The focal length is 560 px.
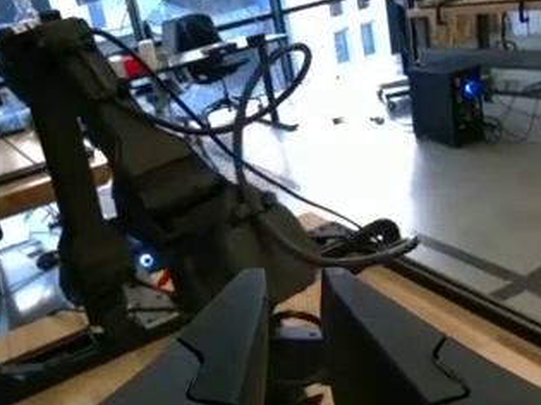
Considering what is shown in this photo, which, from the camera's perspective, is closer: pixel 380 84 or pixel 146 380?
pixel 146 380

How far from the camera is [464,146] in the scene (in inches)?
141.92

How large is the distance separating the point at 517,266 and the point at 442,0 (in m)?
2.21

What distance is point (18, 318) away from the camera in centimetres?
237.0

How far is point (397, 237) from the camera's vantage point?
0.83 meters

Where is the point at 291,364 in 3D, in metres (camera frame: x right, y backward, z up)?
(0.014, -0.391, -0.113)

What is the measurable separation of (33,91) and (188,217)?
0.807ft

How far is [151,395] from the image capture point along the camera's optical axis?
2.41 inches

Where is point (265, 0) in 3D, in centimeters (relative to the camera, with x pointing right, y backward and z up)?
(-5.3, -501.6, 181.1)

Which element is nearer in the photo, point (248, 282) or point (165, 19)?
point (248, 282)

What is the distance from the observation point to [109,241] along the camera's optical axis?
66.0cm

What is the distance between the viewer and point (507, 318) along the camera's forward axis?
618mm

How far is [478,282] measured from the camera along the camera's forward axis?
7.163 feet

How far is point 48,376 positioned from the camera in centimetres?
66.9

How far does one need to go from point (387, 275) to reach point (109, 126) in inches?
18.44

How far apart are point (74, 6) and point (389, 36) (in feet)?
8.81

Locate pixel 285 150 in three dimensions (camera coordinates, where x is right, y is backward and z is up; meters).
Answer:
(0.110, -4.265, 0.398)

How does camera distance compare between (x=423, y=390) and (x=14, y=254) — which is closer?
(x=423, y=390)

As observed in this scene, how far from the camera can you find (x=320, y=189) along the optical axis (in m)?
3.40

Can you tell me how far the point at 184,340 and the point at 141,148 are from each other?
363 mm

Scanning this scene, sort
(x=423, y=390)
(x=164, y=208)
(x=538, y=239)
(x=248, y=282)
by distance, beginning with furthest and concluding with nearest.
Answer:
(x=538, y=239) > (x=164, y=208) > (x=248, y=282) > (x=423, y=390)

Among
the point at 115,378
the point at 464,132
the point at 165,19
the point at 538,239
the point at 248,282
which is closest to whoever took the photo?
the point at 248,282

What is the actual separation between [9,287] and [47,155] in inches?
93.36
